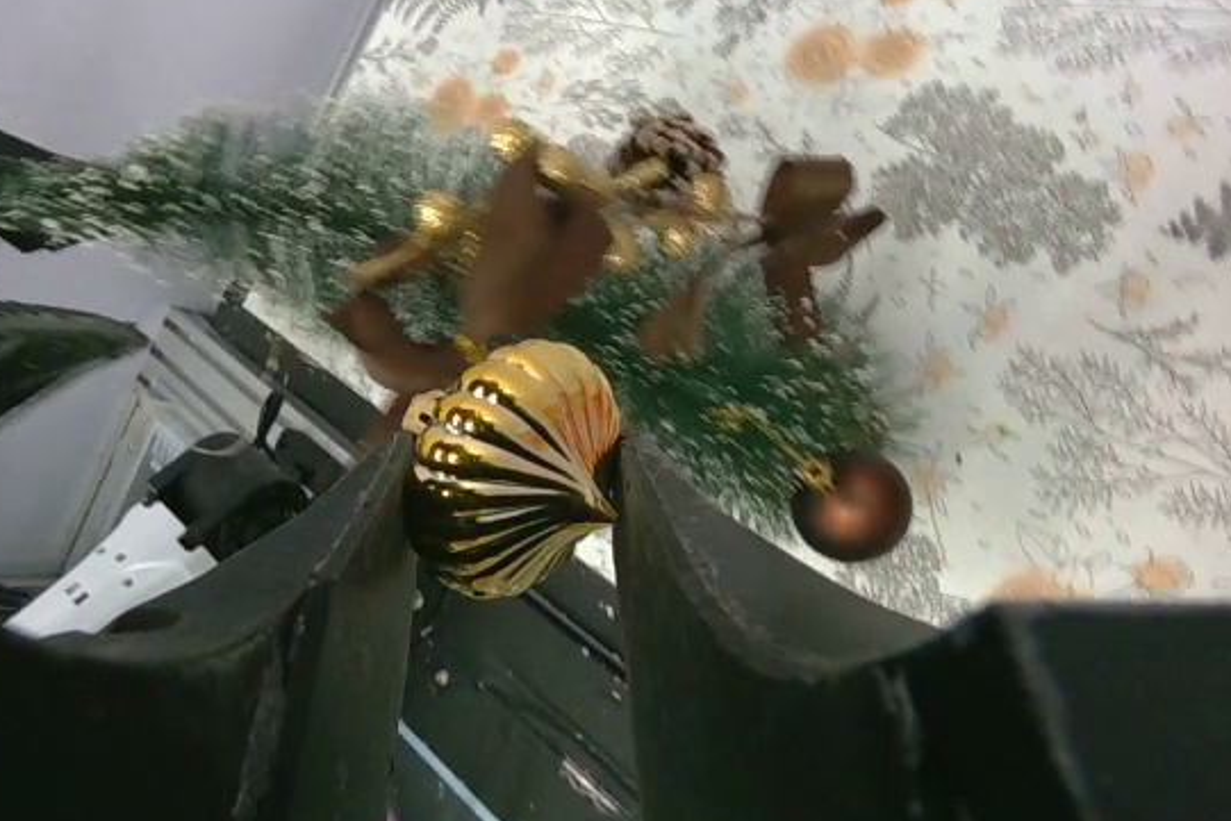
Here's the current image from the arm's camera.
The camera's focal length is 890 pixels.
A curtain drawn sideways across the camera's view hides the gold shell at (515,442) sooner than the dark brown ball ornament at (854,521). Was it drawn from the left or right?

left

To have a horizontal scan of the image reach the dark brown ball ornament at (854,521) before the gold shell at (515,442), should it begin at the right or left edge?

right

